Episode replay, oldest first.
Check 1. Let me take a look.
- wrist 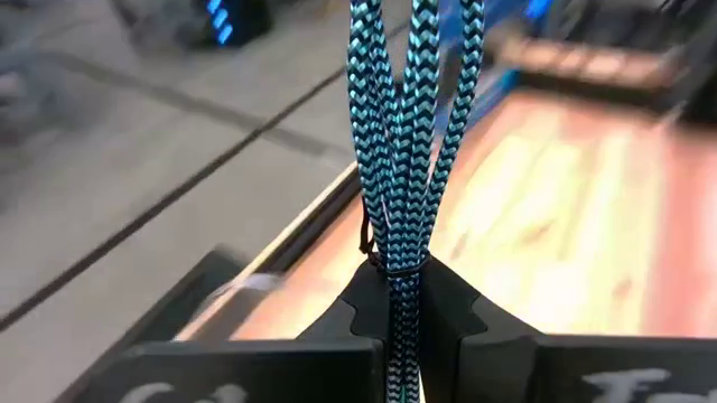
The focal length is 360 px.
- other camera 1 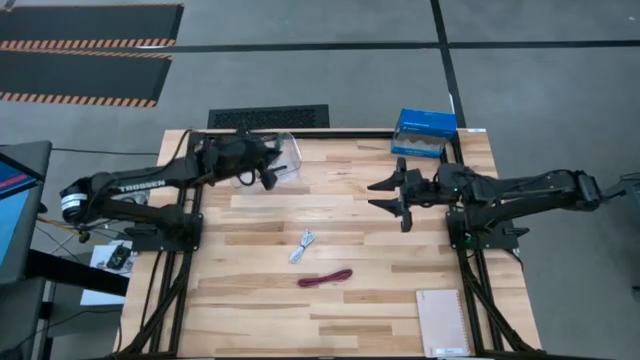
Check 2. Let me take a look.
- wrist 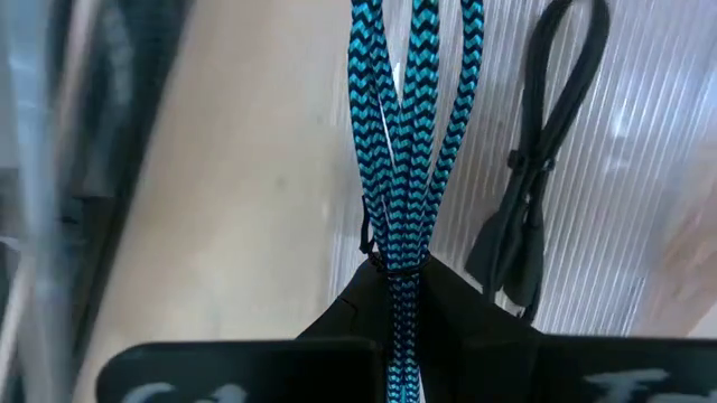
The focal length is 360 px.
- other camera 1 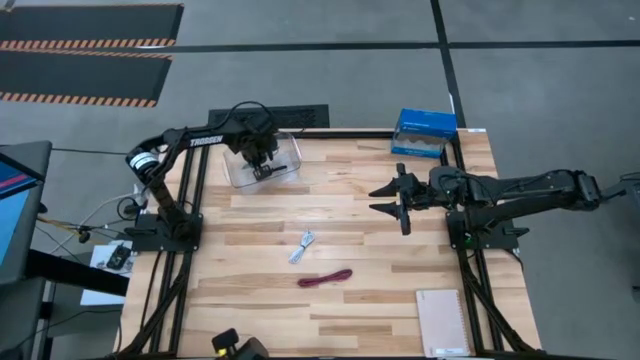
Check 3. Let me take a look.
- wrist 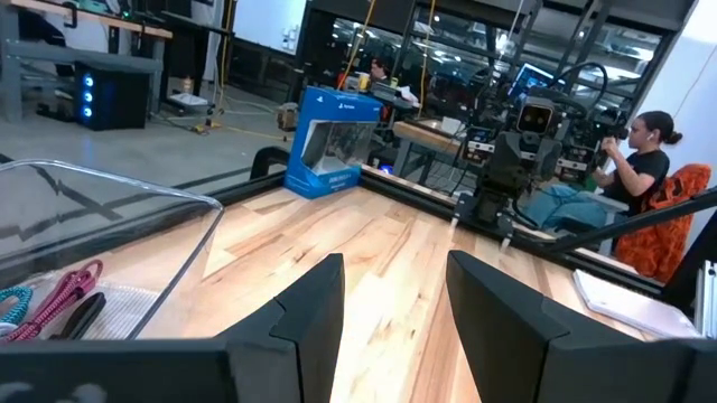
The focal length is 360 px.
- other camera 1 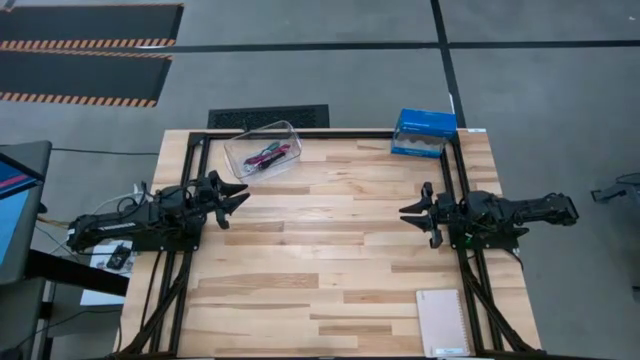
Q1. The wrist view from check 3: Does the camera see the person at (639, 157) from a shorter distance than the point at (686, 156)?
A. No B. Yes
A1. B

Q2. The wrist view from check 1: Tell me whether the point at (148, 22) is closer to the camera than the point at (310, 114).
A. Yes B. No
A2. B

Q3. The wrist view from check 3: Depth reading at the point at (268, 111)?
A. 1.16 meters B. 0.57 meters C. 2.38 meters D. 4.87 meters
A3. D

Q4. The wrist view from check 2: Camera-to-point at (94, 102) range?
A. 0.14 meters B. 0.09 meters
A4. A

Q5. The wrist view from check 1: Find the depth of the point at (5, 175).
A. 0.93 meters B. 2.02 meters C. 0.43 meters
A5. B

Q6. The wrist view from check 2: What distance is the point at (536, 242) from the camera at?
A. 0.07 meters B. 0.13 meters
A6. B

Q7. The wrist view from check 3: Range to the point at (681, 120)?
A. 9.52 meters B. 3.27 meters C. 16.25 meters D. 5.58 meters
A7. B

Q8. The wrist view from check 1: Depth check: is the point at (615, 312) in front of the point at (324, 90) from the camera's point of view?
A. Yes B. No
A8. A

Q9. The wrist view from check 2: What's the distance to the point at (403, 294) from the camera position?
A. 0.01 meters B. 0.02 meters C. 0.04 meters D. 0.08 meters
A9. D

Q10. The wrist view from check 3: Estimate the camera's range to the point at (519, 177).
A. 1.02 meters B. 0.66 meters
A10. B

